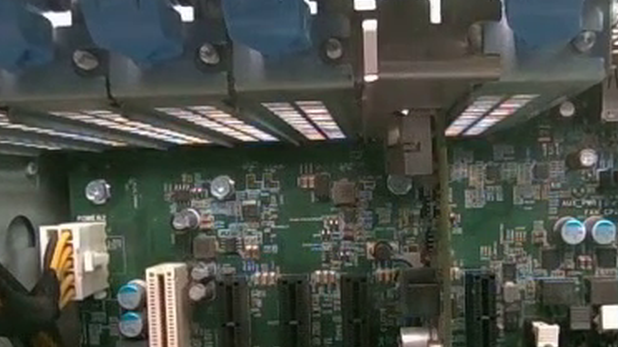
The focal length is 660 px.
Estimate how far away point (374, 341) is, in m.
0.219
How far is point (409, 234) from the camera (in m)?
0.217
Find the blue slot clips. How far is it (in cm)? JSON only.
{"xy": [264, 10], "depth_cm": 9.3}
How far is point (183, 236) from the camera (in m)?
0.218
